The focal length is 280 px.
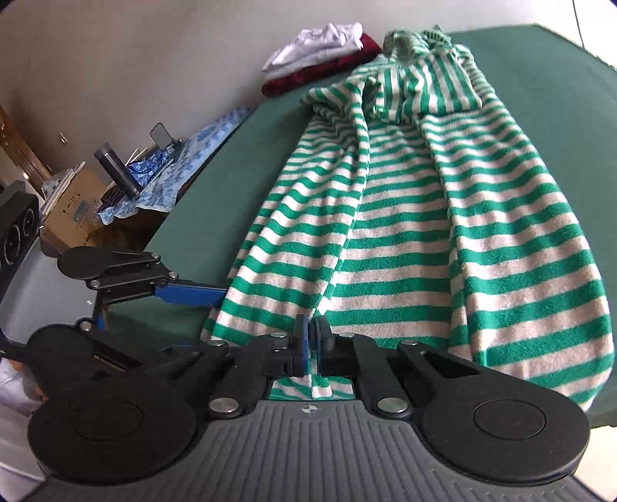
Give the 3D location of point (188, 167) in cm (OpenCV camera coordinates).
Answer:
(-29.2, -18.9, 62.7)

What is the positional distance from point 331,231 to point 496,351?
13.5 cm

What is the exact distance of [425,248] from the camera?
0.161m

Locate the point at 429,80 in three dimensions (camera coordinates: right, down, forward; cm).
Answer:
(15.6, -21.6, 30.1)

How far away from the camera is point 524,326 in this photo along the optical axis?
99 mm

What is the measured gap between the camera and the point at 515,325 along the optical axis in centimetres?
10.1

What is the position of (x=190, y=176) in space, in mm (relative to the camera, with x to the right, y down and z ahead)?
(-283, -165, 623)

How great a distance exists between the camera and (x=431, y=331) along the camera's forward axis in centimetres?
12.8

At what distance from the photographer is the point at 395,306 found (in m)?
0.148

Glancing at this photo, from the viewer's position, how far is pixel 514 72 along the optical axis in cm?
26.4

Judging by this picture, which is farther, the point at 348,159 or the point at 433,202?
the point at 348,159

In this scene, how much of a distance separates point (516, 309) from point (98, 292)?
0.801 ft

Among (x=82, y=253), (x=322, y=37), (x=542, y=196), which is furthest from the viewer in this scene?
(x=322, y=37)

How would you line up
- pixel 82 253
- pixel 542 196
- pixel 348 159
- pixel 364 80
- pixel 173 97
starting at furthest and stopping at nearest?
1. pixel 173 97
2. pixel 364 80
3. pixel 348 159
4. pixel 82 253
5. pixel 542 196

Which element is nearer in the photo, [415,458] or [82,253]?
[415,458]

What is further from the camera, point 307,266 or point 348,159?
point 348,159

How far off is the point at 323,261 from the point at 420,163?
0.380 ft

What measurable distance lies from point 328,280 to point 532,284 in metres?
0.120

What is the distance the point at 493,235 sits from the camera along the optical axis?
0.136 metres

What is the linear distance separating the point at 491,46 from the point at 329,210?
500 mm

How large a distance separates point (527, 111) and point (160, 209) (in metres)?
0.651

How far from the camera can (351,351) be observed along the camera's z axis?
0.088m

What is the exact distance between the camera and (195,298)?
202mm
